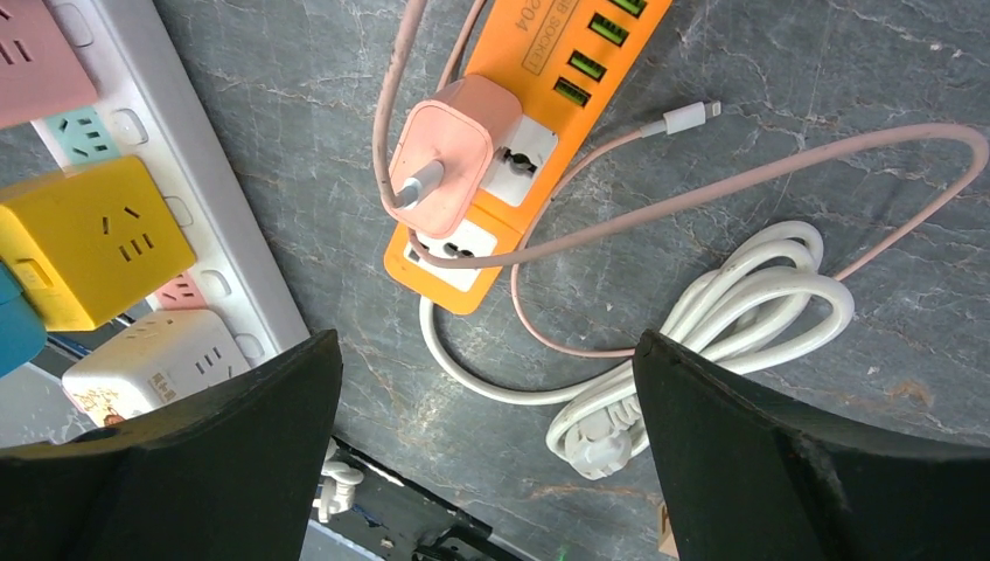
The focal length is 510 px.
1. Does the yellow cube adapter fall inside the right half of the frame?
A. yes
B. no
B
2. Starting your eye at the plug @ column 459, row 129 in the image and moving it to the yellow cube adapter, does your gaze move right or left?
A. right
B. left
B
